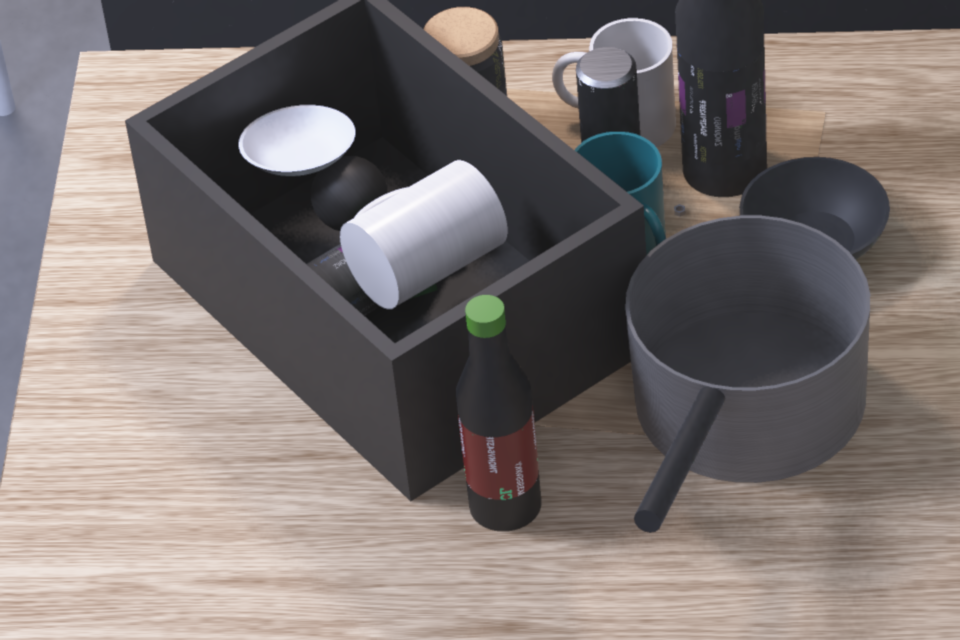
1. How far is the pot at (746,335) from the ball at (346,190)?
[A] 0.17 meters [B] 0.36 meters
B
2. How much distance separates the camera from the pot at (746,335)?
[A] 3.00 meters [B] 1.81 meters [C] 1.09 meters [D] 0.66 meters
A
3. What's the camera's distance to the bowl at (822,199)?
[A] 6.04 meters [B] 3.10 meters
B
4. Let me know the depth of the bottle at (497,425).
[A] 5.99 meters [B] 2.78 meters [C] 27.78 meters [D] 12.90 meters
B
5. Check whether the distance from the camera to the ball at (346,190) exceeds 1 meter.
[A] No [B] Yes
B
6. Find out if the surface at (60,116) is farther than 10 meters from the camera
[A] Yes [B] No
B
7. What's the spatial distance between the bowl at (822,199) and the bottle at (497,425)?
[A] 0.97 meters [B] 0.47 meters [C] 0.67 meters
B
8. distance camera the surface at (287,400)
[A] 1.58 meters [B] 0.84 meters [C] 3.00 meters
C
